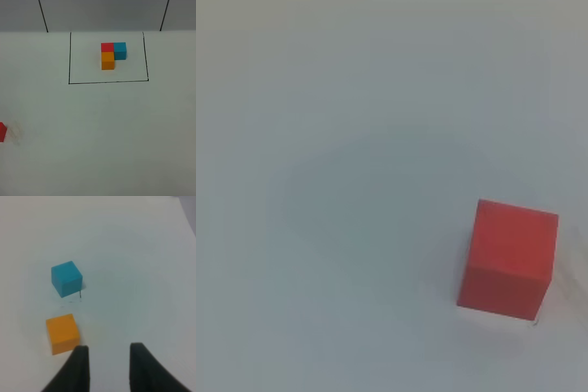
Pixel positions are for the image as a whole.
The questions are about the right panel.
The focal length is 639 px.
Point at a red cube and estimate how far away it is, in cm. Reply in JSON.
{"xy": [511, 260], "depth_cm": 30.7}
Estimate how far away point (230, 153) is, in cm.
40.1
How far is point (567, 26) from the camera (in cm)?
45.3
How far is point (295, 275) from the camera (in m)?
0.356
